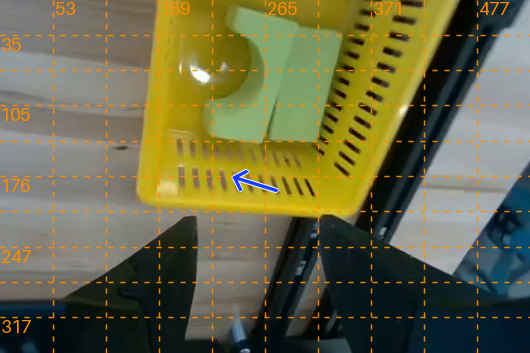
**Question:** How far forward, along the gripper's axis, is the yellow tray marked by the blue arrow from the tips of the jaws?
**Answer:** The fingertips would draw level with the yellow tray marked by the blue arrow after a forward move of 0.067m.

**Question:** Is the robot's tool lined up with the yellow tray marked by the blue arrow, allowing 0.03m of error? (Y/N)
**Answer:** Y

